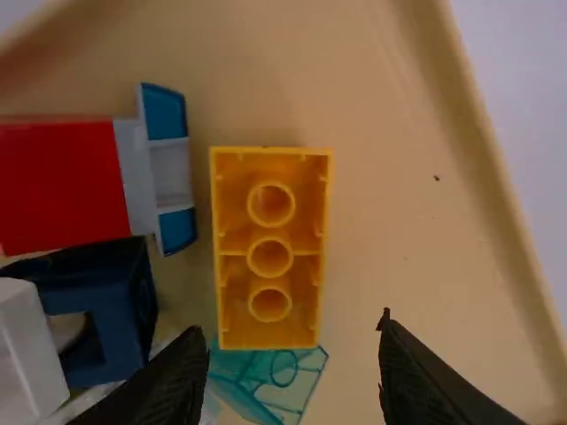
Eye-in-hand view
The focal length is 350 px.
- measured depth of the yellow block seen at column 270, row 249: 0.11 m
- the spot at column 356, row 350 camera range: 0.15 m
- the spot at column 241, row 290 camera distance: 0.11 m
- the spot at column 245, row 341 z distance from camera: 0.11 m
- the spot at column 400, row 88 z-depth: 0.11 m
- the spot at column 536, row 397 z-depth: 0.16 m
